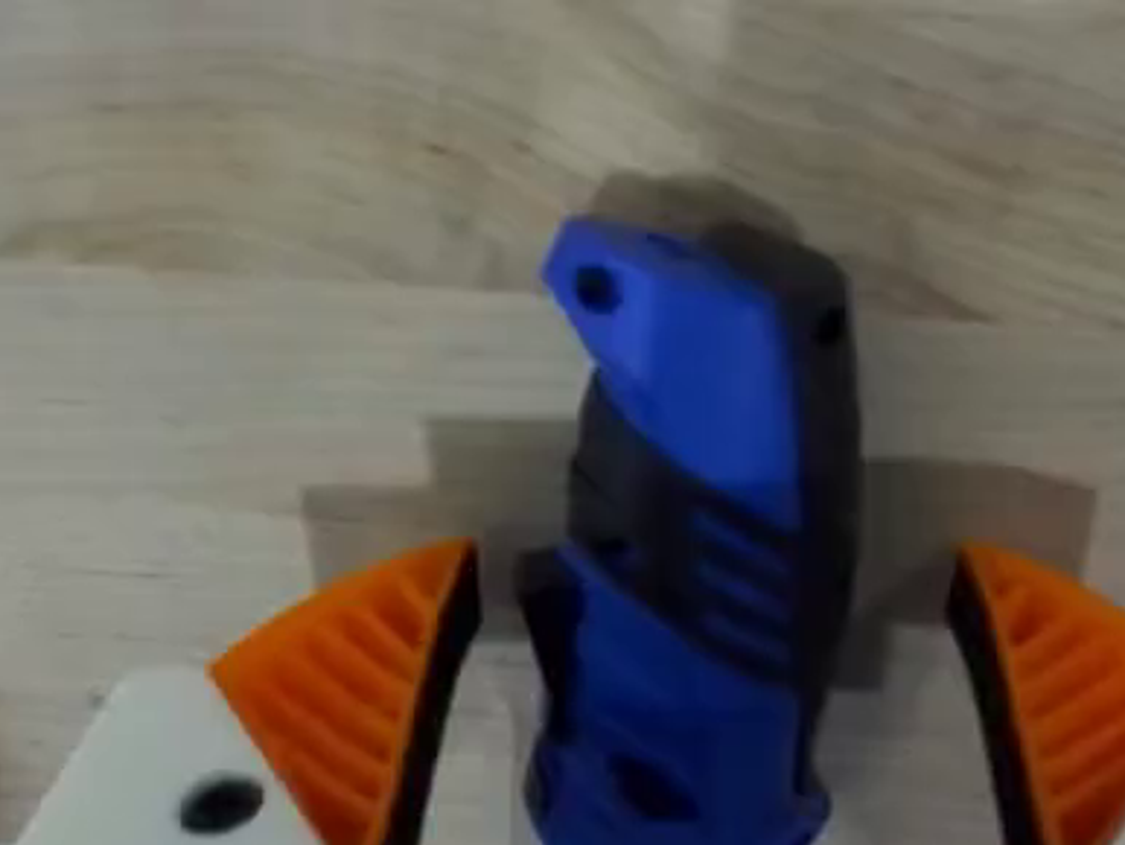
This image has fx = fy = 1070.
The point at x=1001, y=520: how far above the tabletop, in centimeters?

0.0 centimetres

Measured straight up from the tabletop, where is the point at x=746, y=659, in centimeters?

3.7 centimetres

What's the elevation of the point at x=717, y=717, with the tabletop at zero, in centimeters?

3.8 centimetres

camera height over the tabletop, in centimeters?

17.4 centimetres

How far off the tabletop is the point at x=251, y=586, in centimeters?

0.0 centimetres

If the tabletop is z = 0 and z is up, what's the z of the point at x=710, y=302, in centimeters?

3.5 centimetres

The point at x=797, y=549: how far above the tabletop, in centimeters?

3.4 centimetres

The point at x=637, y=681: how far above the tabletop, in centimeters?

3.7 centimetres

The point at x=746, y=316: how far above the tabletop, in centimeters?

3.5 centimetres

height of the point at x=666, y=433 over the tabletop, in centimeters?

3.6 centimetres

